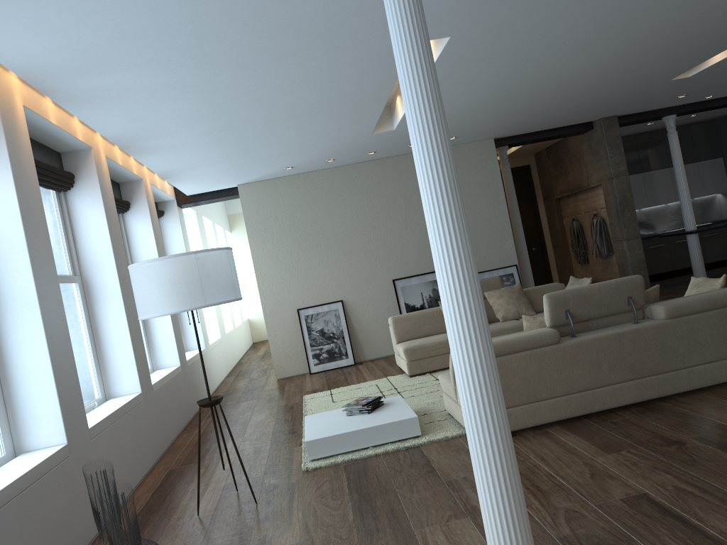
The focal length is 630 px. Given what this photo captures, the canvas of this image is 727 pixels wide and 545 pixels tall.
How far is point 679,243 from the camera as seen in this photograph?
12.5m

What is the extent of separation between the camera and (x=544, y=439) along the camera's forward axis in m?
4.35

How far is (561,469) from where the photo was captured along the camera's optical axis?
3753 mm

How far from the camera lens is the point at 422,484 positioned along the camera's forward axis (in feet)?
13.0

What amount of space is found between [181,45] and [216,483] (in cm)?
318

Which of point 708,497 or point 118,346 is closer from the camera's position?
point 708,497

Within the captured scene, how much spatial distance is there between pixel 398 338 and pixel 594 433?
3854 mm

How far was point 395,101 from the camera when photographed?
7.31 m

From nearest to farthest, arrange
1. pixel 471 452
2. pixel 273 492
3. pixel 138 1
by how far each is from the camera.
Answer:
pixel 471 452 → pixel 138 1 → pixel 273 492

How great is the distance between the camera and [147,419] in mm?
5869

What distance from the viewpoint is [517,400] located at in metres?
4.52

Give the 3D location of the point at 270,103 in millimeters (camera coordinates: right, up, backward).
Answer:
(-819, 1498, -5568)

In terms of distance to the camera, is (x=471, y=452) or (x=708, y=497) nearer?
(x=471, y=452)

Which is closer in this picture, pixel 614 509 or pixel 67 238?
pixel 614 509

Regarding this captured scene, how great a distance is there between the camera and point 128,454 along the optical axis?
203 inches

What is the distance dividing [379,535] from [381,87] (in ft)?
12.9

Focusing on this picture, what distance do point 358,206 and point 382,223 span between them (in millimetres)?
458

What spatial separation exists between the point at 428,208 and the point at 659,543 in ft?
5.73

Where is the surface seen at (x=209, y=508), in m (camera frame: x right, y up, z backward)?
(-1.06, -1.62, -4.31)

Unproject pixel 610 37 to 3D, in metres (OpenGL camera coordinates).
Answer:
(2.21, 2.10, -5.65)

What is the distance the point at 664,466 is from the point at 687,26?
425cm

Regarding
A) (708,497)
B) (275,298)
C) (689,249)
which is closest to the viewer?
(708,497)

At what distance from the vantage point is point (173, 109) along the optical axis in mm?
5195
